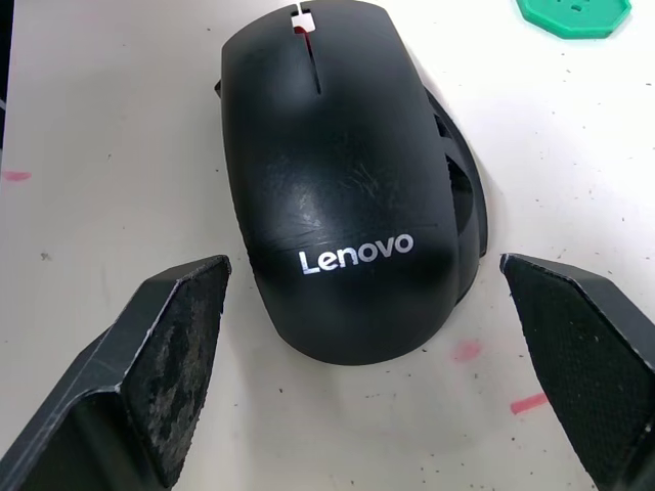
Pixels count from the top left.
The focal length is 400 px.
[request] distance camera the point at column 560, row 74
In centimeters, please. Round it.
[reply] 16 centimeters
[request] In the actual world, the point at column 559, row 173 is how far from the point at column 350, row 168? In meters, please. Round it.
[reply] 0.08 meters
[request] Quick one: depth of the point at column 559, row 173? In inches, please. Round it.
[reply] 5 inches
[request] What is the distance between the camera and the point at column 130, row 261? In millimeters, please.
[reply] 120 millimeters
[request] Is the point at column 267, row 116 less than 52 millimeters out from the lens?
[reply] no
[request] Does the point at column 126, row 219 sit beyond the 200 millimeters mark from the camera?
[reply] no
